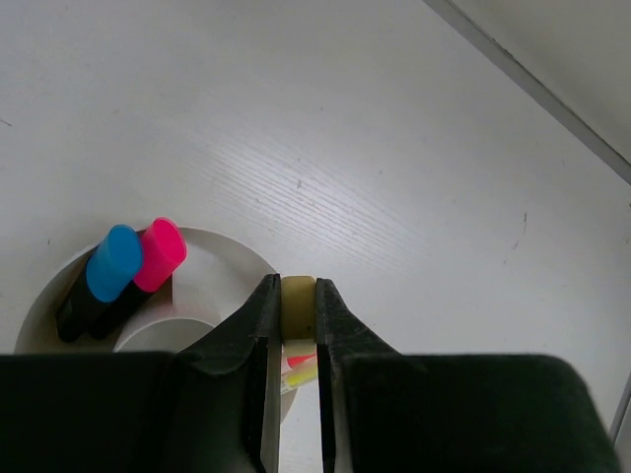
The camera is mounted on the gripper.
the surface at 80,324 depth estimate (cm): 21.0
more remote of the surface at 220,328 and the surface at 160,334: surface at 160,334
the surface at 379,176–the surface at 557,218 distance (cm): 23.2
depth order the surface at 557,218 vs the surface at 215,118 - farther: surface at 557,218
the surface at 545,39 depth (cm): 36.7
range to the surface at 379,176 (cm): 34.6
